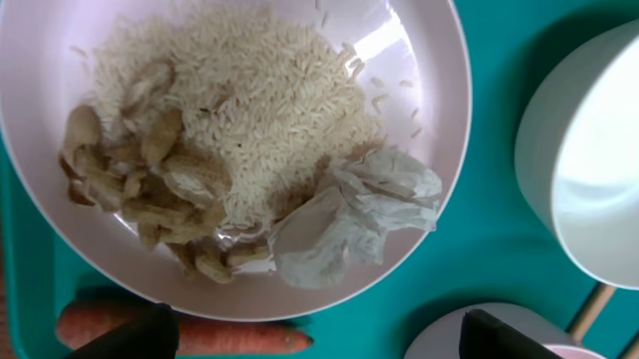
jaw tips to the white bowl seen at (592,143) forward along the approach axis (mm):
99
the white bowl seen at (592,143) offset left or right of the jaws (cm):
right by 13.6
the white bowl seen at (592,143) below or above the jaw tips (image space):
above
